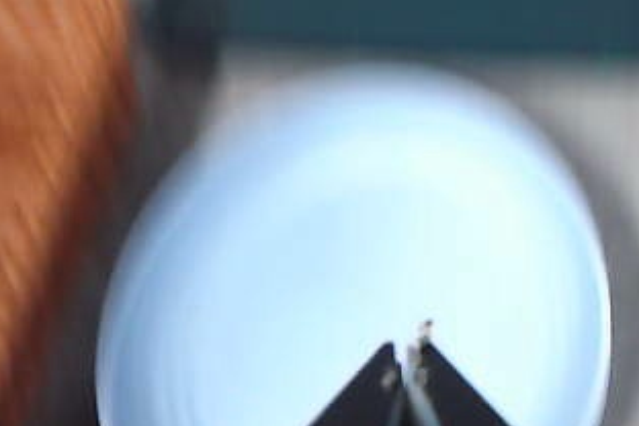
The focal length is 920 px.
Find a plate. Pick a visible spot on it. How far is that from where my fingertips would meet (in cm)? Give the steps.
Where the fingertips would meet: pixel (414, 409), depth ≈ 12.3 cm
Plate: pixel (349, 250), depth ≈ 38.0 cm
Forward = object depth - fingertip depth = 38.0 - 12.3 = 25.7 cm
Right of the fingertips ≈ -2.5 cm
Down from the fingertips ≈ -0.4 cm
Straight-line distance = √(forward² + right² + down²) = √(25.7² + (-2.5)² + (-0.4)²) = 25.8 cm
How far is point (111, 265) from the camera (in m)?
0.425
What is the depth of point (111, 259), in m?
0.426
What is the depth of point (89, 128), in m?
0.384
